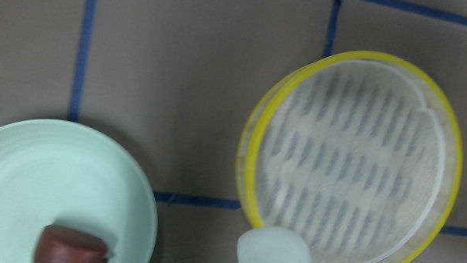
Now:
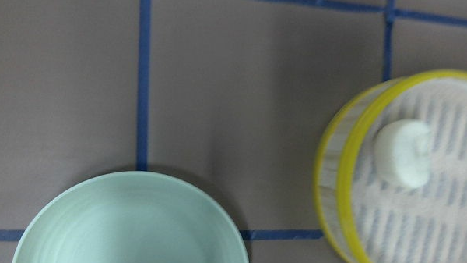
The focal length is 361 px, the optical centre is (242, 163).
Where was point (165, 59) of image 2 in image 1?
out of view
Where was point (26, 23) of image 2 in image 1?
out of view
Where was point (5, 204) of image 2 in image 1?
out of view
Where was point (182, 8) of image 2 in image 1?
out of view
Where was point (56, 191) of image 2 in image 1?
out of view
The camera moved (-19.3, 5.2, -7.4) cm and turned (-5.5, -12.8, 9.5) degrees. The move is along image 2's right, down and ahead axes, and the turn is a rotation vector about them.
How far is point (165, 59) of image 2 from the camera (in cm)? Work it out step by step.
Same point in image 1: out of view, so can't triangulate
Depth by eye ≈ 29.4 cm
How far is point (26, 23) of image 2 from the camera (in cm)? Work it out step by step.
Same point in image 1: out of view, so can't triangulate
Depth by eye ≈ 27.4 cm
